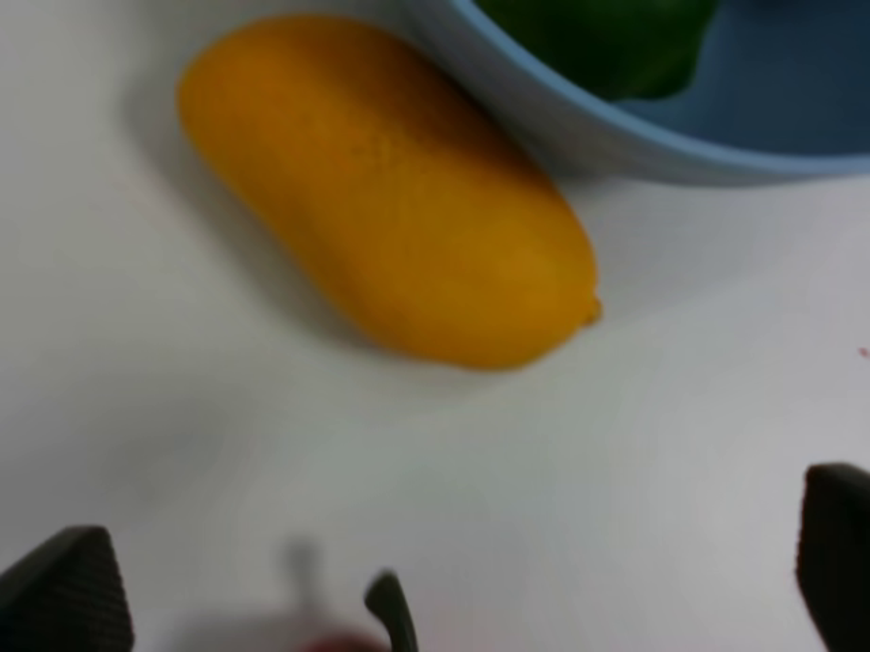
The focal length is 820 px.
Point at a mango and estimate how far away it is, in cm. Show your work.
Location: (388, 189)
Opposite edges: (231, 32), (550, 351)
Apparent size = sqrt((550 - 231)**2 + (351 - 32)**2) = 451 px
True size ~ 10.2 cm
Distance = focal length * true size / apparent size = 820 * 10.2 / 451 = 18.5 cm
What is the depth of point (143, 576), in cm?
18.8
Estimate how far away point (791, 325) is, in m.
0.233
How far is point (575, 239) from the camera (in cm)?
19.2
